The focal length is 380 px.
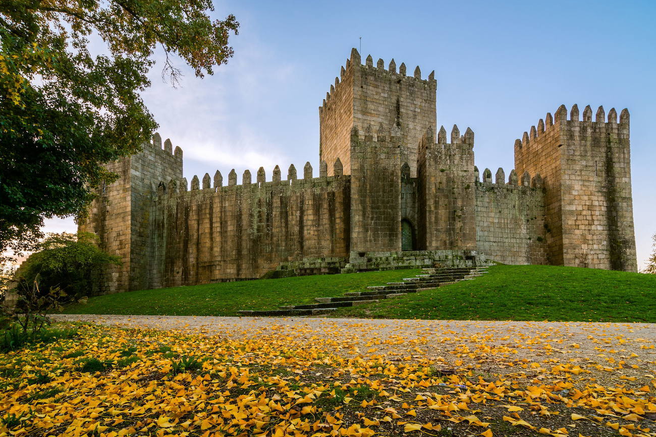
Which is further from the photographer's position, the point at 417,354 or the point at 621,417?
the point at 417,354

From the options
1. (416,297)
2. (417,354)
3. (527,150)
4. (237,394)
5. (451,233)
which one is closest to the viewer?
(237,394)

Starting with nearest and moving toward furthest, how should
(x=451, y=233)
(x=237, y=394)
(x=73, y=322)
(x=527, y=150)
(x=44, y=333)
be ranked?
(x=237, y=394), (x=44, y=333), (x=73, y=322), (x=451, y=233), (x=527, y=150)

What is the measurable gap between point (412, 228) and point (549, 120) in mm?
11440

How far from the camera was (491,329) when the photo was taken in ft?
25.2

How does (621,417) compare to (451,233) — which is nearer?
(621,417)

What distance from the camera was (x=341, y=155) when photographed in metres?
28.3

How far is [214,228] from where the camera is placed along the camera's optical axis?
2342cm

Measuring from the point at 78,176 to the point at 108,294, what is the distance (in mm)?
12433

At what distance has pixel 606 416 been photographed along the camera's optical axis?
3082 mm

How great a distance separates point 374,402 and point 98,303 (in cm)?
1820

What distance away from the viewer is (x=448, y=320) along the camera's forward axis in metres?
9.65

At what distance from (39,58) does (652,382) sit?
476 inches

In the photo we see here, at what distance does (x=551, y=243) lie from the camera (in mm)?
23623

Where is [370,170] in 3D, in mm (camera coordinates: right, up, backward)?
(2330, 2650, -20998)

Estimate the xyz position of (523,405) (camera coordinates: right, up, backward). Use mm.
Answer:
(1697, -1624, -3323)

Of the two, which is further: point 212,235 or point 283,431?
point 212,235

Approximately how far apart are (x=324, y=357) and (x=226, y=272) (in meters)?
18.7

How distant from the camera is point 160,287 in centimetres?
2415

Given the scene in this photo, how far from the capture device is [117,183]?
2403 cm

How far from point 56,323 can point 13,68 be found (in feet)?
19.1

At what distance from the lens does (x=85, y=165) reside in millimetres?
13464

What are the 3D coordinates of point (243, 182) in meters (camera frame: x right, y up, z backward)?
(-5.16, 2.19, -23.42)
